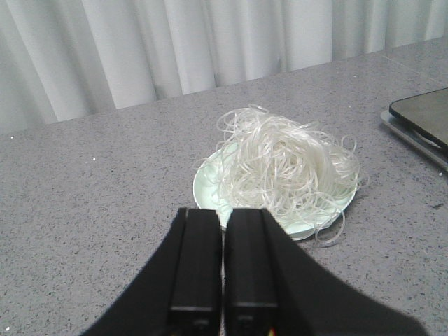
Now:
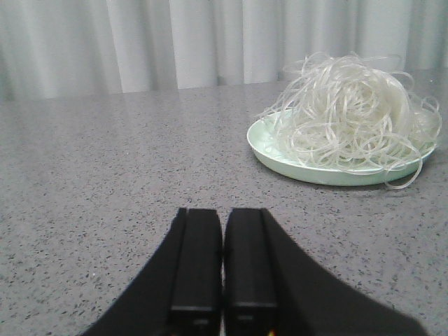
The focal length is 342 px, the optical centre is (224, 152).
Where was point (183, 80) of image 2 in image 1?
[120, 99]
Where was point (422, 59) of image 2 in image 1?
[347, 46]
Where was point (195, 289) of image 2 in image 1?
on the gripper
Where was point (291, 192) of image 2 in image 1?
hidden
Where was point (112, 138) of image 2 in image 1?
[59, 197]
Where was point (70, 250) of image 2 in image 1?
out of view
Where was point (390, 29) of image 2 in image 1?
[315, 24]
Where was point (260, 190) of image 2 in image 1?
hidden
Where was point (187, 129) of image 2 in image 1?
[134, 173]
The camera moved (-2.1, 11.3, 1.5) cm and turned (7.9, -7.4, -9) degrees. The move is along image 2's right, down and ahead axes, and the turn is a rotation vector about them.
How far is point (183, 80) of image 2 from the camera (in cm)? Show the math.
Match in image 1: (120, 99)
Lens distortion: small
Corrected for the turn = (120, 99) rotated by (-7.9, 7.4, 9) degrees = (173, 136)
Disparity in y = 136 - 80 = 56 px
Pixels from centre = 136 - 152 = -16 px
Depth = (focal length · move down - pixels from centre · move ahead) / disparity = (342 · 11.3 - (-16) · 1.5) / 56 = (3864.6 - (-24)) / 56 = 3888.6 / 56 = 69.4 cm
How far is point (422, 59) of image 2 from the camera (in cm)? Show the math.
Match in image 1: (347, 46)
Lens distortion: small
Corrected for the turn = (347, 46) rotated by (-7.9, 7.4, 9) degrees = (407, 115)
Disparity in y = 115 - 59 = 56 px
Pixels from centre = 115 - 152 = -37 px
Depth = (focal length · move down - pixels from centre · move ahead) / disparity = (342 · 11.3 - (-37) · 1.5) / 56 = (3864.6 - (-55.5)) / 56 = 3920.1 / 56 = 70.0 cm
